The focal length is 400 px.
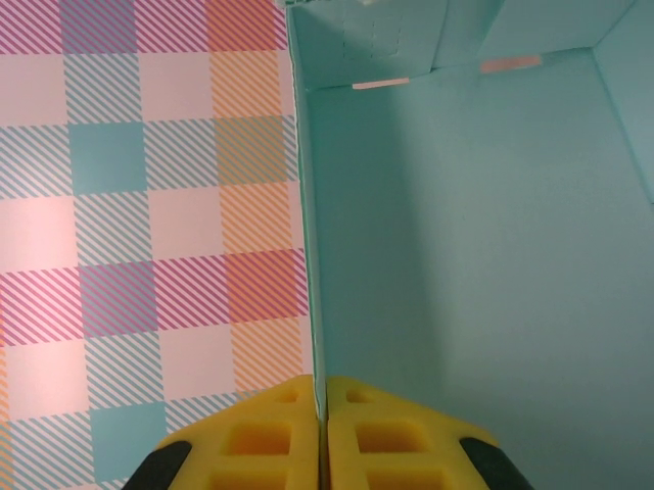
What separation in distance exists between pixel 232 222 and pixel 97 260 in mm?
170

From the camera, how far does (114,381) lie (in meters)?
0.487

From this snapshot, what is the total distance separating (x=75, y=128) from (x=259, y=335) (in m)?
0.344

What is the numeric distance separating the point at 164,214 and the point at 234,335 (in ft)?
0.576

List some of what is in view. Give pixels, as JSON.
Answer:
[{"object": "paper box", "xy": [460, 255]}]

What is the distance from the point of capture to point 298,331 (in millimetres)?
519

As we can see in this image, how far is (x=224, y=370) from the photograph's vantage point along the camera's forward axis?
0.505 metres

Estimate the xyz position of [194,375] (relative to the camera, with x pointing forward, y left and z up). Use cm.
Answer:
(50.0, 15.8, -16.1)

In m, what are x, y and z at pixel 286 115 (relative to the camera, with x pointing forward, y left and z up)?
(0.526, 0.045, 0.171)

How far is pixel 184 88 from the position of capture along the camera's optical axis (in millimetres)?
510

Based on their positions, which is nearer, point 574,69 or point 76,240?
point 574,69

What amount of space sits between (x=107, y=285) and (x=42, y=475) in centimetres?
23.6

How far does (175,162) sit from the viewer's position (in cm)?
50.6

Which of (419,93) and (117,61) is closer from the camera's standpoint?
(419,93)

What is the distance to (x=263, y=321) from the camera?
0.513 meters

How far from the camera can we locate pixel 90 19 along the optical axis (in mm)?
498

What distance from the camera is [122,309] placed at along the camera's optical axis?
0.491 m
